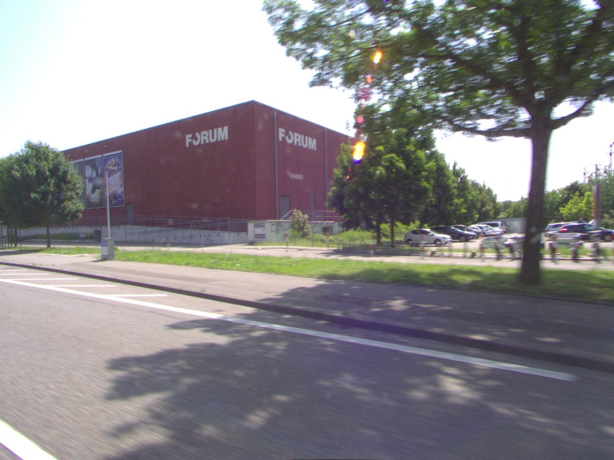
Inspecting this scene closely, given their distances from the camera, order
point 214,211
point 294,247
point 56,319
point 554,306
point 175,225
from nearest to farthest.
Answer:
point 554,306
point 56,319
point 294,247
point 214,211
point 175,225

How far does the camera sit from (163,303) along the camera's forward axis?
871cm

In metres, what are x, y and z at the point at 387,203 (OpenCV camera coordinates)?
(4.59, -1.46, 21.25)

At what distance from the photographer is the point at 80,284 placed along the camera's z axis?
12.1m

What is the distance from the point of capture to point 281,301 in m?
8.03

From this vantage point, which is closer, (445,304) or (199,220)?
(445,304)

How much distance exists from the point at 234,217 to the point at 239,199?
5.77 ft

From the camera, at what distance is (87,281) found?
12.8m

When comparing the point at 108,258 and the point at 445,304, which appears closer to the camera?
the point at 445,304

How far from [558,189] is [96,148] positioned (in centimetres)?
7354

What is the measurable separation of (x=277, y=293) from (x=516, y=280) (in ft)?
18.2

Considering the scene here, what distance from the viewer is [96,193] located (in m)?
50.5

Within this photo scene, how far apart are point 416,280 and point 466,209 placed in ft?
138

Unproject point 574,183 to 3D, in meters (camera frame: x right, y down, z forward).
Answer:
(44.23, -7.51, 59.76)

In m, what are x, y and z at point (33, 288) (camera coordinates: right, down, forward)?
(-7.68, 1.61, 11.13)

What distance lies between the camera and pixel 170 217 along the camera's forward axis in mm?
41389

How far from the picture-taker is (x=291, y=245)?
25.5m

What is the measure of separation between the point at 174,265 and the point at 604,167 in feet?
235

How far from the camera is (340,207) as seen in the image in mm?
30663

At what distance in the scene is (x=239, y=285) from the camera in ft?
33.3

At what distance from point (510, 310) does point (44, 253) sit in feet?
91.4

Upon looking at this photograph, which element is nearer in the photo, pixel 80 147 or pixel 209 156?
pixel 209 156

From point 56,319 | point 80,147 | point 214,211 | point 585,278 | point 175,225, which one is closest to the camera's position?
point 56,319
